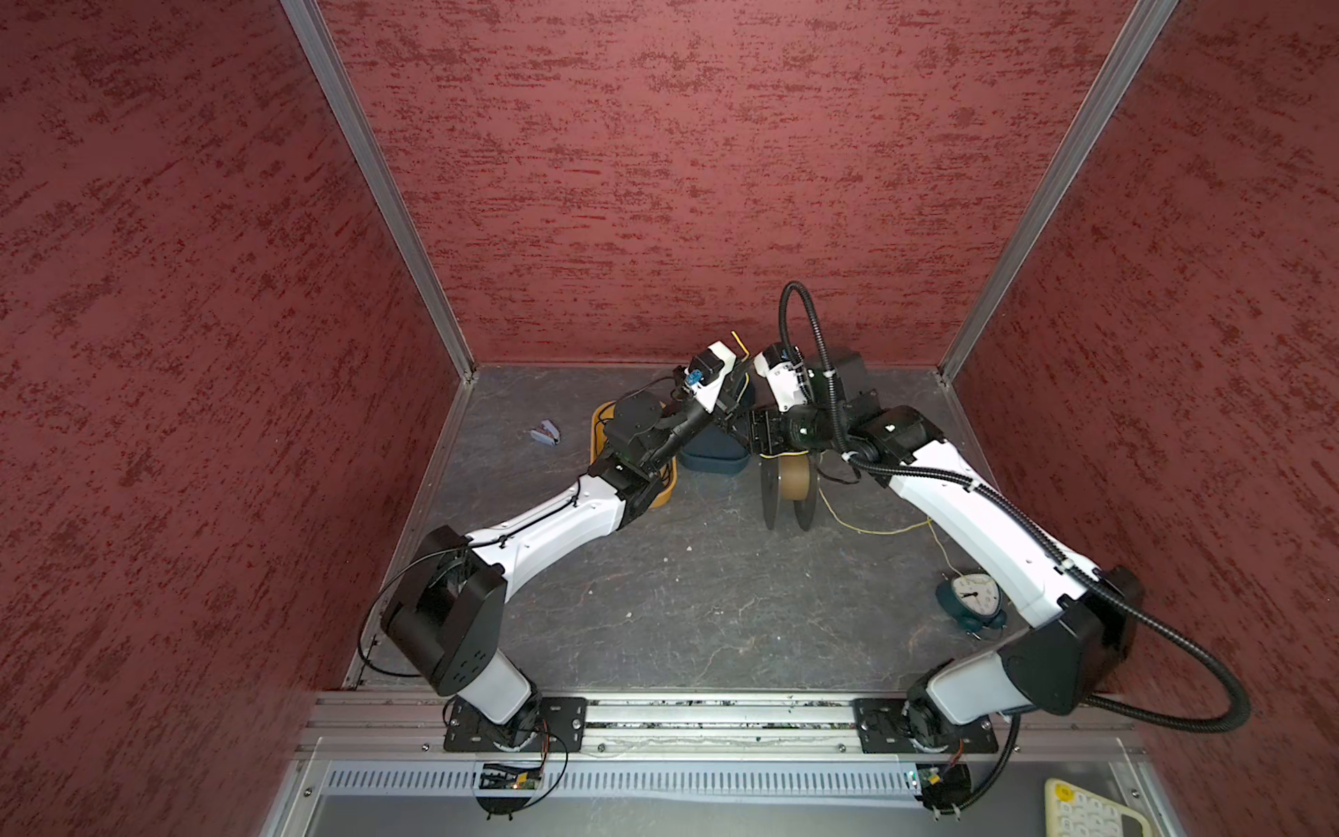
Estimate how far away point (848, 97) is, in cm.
79.6
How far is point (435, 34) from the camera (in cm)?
74.2
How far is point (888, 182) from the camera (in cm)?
90.9
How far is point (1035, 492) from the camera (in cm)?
97.3
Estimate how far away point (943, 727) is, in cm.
65.3
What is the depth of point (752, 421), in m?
0.676
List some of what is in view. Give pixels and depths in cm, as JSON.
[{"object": "yellow white calculator", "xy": [1070, 810], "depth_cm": 67.7}, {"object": "perforated cable tray", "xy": [458, 783], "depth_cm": 72.2}]
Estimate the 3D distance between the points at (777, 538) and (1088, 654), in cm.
57.1
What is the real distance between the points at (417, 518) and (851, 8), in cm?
115.8
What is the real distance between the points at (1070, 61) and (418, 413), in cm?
131.1
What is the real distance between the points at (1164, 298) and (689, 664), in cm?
88.3
